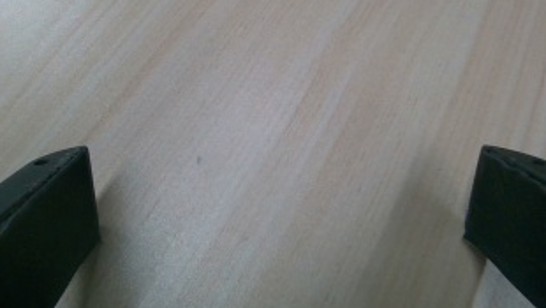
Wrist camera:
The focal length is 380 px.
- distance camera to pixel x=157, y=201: 0.099 m
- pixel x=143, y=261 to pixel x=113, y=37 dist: 0.073 m
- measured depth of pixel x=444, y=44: 0.127 m
